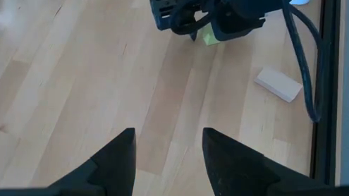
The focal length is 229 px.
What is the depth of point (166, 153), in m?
0.34
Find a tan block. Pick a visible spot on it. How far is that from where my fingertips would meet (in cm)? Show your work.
Where the fingertips would meet: pixel (172, 140), depth: about 10.9 cm
Tan block: pixel (279, 84), depth: about 34.9 cm
Forward = object depth - fingertip depth = 34.9 - 10.9 = 24.0 cm
Right of the fingertips: about 18.9 cm
Down from the fingertips: about -4.6 cm
Total distance = sqrt(forward^2 + right^2 + down^2) = sqrt(24.0^2 + 18.9^2 + (-4.6)^2) = 30.9 cm
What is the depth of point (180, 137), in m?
0.34
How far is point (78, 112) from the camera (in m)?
0.38
